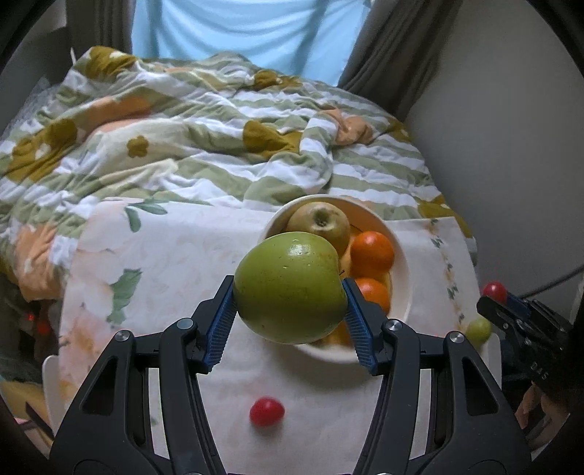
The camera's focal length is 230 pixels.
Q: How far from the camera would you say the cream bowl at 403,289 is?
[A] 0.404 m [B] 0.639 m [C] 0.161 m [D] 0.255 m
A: [D]
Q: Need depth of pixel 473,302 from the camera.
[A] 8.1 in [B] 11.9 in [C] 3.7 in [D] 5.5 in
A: [B]
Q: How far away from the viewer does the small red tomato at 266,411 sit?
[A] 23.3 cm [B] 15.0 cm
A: [B]
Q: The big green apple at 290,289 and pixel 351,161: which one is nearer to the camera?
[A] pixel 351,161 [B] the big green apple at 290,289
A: [B]
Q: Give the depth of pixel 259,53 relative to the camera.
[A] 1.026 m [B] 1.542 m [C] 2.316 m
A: [A]
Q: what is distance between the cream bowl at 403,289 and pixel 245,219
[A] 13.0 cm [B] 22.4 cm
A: [B]
